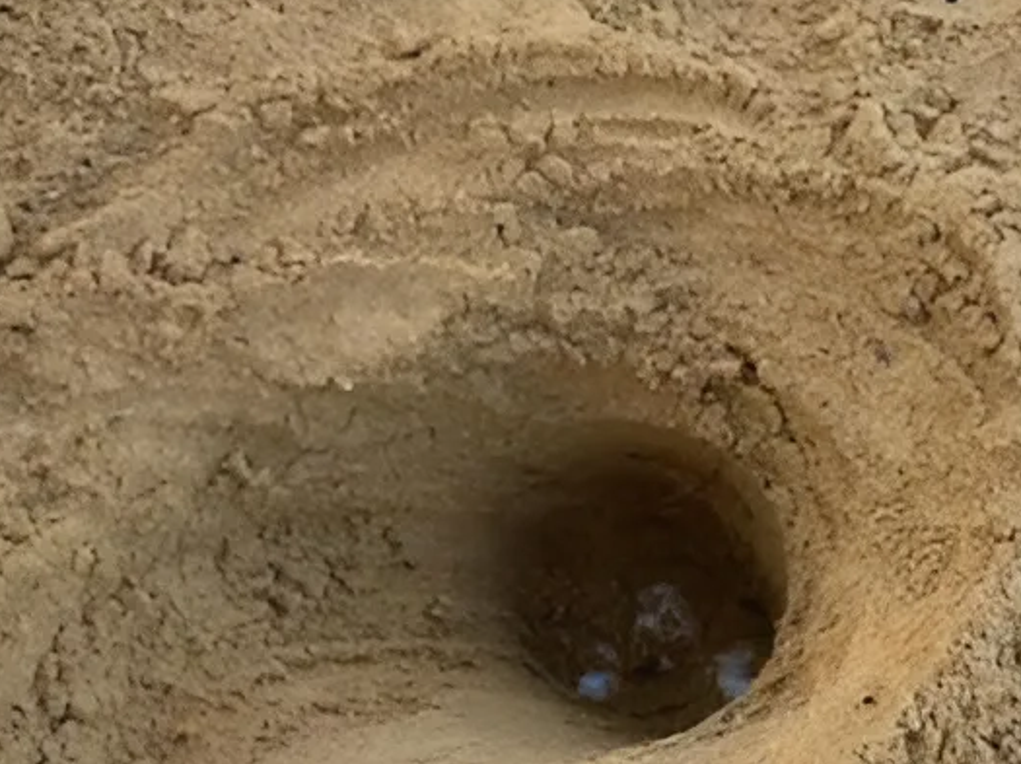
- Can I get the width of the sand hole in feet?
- 0.6 ft
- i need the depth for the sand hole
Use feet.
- 5.6 ft
